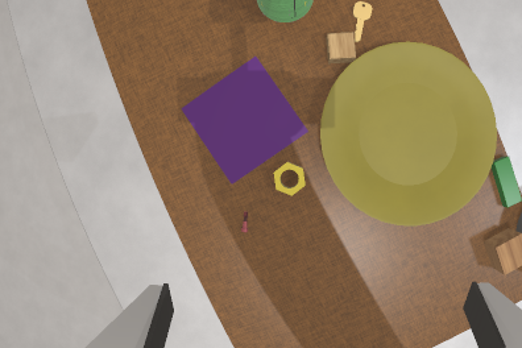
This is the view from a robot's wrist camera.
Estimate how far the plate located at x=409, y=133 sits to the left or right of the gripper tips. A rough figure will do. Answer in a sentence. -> The lateral shift required before the jaws line up with the plate located at x=409, y=133 is 13cm right.
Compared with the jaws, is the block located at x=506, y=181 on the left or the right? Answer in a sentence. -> Measured against the claw, the block located at x=506, y=181 lies right.
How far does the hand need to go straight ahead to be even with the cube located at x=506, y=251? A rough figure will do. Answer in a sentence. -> Moving straight along its axis, the tool tip reaches the level of the cube located at x=506, y=251 after 27cm.
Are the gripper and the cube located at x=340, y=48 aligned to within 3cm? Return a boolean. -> False
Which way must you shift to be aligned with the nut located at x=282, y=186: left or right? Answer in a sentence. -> The nut located at x=282, y=186 is positioned to the gripper's left.
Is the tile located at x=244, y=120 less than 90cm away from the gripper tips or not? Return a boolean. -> True
